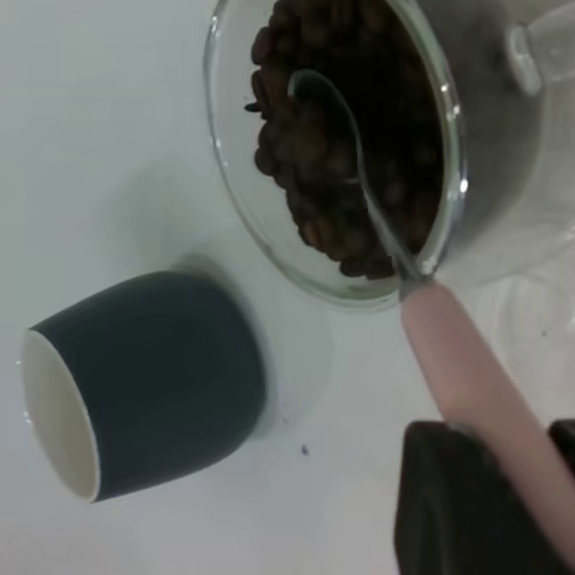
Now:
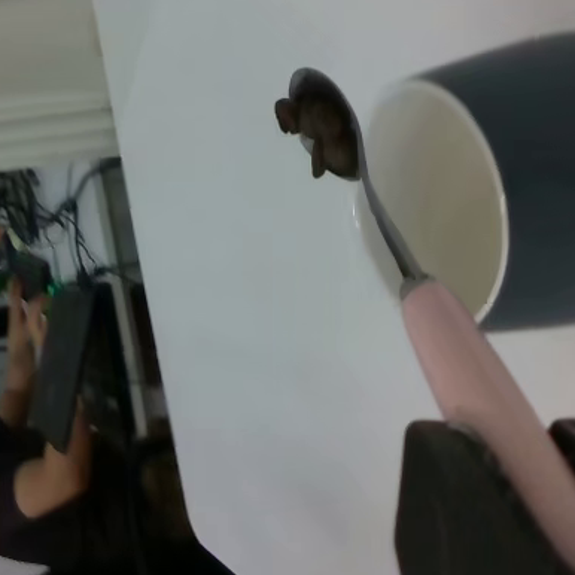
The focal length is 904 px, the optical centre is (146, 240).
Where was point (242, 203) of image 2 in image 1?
[17, 406]
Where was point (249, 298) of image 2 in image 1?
[39, 488]
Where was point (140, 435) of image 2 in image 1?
out of view
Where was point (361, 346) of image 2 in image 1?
[115, 514]
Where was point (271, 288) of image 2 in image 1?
[51, 476]
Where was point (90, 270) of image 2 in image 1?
out of view
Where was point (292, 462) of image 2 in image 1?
out of view
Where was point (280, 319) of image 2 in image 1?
[63, 502]
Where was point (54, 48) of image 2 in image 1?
out of view
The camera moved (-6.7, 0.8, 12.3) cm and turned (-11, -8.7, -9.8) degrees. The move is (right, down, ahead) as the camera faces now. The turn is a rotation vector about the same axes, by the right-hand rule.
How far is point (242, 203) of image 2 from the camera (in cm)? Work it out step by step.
Same point in image 1: (17, 406)
Lens distortion: small
With the camera's turn undone = (17, 406) rotated by (11, 8.7, 9.8) degrees = (145, 218)
Shift in x = 145 - 242 = -97 px
Pixels from centre = 145 - 146 = -1 px
Depth = (focal length * move right - pixels from centre * move ahead) / shift = (904 * (-6.7) - (-1) * 12.3) / (-97) = (-6056.8 - (-12.3)) / (-97) = -6044.5 / (-97) = 62.3 cm
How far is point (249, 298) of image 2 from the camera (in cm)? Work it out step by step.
Same point in image 1: (39, 488)
Lens distortion: small
With the camera's turn undone = (39, 488) rotated by (11, 8.7, 9.8) degrees = (153, 299)
Shift in x = 153 - 249 = -96 px
Pixels from centre = 153 - 146 = 7 px
Depth = (focal length * move right - pixels from centre * move ahead) / shift = (904 * (-6.7) - 7 * 12.3) / (-96) = (-6056.8 - 86.1) / (-96) = -6142.9 / (-96) = 64.0 cm
